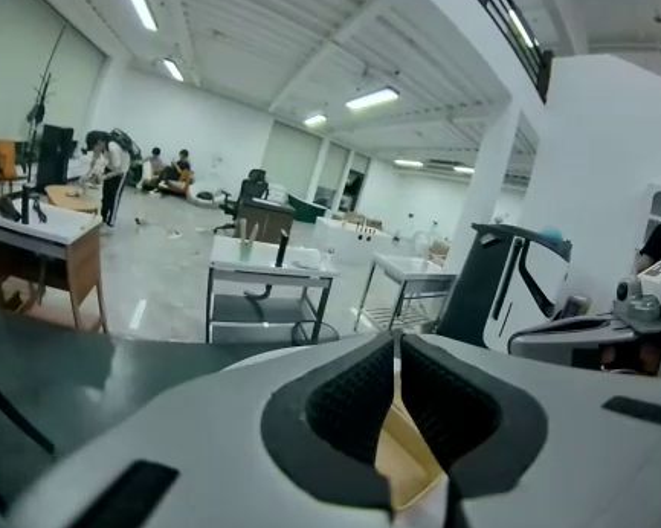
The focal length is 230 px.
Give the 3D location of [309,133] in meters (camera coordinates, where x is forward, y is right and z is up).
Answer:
(4.580, -0.577, 2.777)

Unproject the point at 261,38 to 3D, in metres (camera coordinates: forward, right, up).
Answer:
(2.199, -1.107, 2.801)

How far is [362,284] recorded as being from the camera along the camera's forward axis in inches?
130.52

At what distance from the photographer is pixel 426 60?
65.96 inches

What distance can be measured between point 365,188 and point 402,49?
3.15 metres

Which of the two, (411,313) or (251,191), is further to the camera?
(251,191)

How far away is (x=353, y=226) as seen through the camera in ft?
13.99

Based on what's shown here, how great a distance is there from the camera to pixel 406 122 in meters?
3.27

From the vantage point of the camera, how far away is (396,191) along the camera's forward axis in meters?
4.81

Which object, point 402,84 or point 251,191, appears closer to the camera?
point 402,84

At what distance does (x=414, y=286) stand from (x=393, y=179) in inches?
143.83

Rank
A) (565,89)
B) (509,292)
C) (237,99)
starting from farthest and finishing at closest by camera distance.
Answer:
(237,99)
(565,89)
(509,292)

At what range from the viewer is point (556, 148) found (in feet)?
5.28

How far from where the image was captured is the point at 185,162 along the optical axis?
447.6 cm

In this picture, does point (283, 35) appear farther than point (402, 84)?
No

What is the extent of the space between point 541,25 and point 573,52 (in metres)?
0.89

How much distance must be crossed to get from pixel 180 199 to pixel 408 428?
585.2cm

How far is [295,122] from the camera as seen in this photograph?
445.1 centimetres

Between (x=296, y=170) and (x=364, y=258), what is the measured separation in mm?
2406

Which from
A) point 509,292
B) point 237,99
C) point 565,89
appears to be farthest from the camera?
point 237,99

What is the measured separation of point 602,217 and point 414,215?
148.32 inches

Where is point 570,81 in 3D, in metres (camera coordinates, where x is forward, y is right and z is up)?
(1.259, 2.849, 2.194)

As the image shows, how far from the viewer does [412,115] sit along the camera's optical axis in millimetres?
3135
